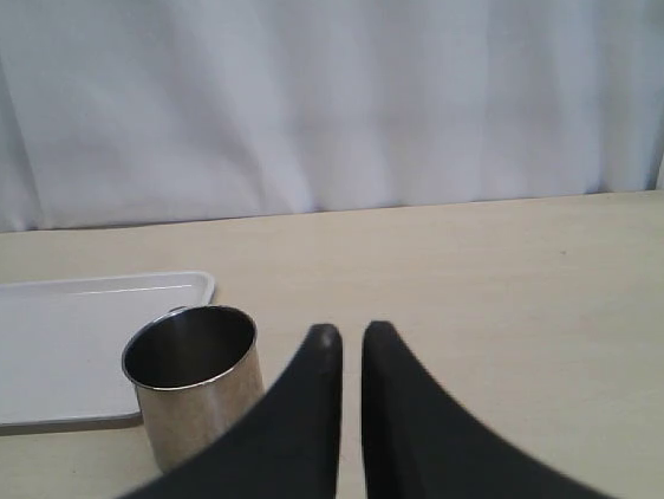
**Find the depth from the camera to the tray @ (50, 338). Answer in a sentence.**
It's roughly 52.5 centimetres from the lens.

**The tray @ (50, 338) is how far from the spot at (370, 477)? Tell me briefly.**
Straight line: 49.7 centimetres.

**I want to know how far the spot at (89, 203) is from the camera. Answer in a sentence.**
I'd say 73.3 centimetres.

